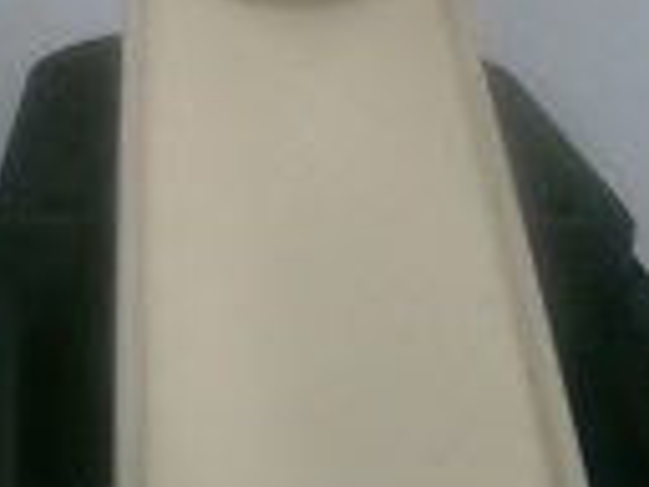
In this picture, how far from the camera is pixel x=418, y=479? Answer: 7.3 cm
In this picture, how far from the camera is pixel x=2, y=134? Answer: 19.9 cm
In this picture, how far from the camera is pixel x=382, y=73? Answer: 9.0 cm
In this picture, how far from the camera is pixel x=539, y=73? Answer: 22.7 cm
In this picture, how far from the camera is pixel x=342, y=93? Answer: 8.9 cm
